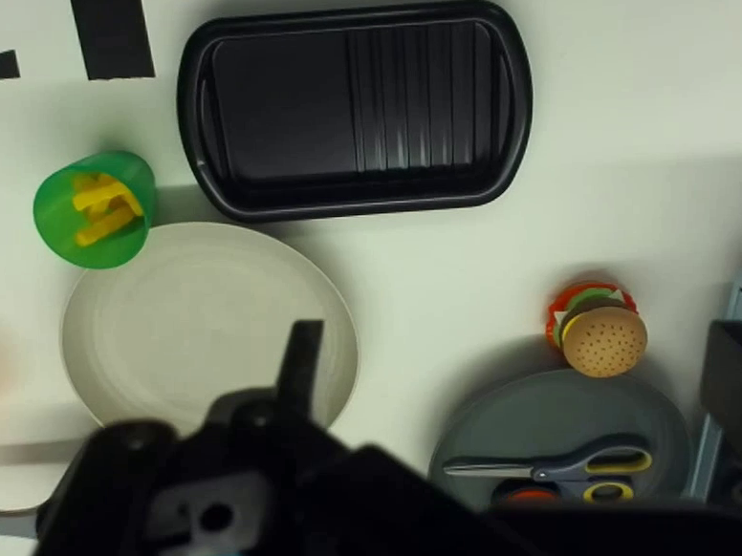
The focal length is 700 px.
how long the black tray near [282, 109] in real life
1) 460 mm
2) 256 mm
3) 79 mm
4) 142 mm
2)

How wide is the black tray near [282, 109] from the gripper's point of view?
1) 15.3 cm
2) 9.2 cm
1)

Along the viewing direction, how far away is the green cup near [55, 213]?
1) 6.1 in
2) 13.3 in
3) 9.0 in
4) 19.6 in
4)

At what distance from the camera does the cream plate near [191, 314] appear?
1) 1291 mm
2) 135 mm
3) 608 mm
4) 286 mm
3)

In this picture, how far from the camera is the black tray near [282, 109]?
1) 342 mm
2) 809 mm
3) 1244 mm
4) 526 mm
4)

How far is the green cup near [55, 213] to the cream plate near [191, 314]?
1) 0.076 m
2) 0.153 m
2)

